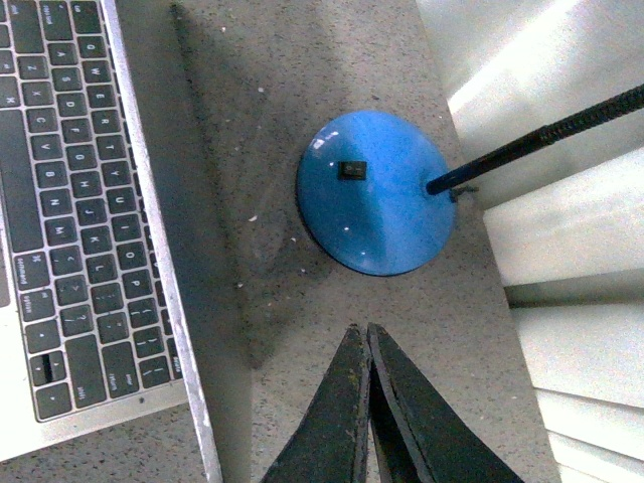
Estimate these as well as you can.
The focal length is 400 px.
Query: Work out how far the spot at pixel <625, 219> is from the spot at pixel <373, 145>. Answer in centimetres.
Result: 17.8
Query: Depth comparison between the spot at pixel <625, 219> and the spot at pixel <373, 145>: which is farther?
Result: spot at pixel <373, 145>
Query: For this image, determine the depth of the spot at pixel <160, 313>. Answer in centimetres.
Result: 26.2
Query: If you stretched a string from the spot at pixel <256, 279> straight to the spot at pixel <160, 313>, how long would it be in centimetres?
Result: 6.9
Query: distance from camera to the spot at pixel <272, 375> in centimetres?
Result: 28.3
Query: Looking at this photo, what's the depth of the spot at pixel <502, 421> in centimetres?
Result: 33.4
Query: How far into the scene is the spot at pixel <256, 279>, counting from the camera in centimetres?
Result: 29.3
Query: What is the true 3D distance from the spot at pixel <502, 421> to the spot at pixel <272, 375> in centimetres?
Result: 20.2
